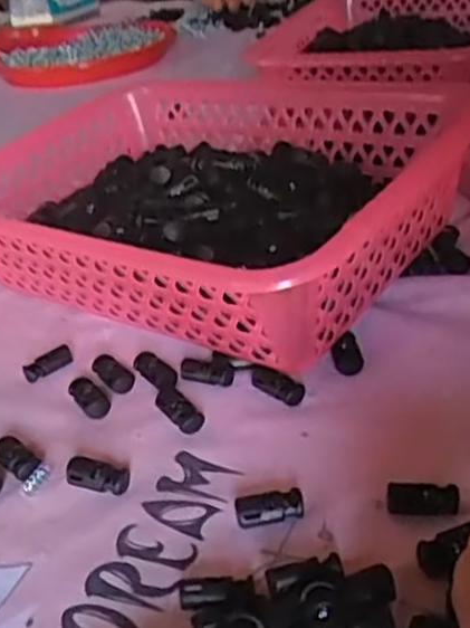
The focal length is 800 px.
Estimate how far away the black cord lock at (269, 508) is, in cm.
32.6
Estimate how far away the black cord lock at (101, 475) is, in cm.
35.5
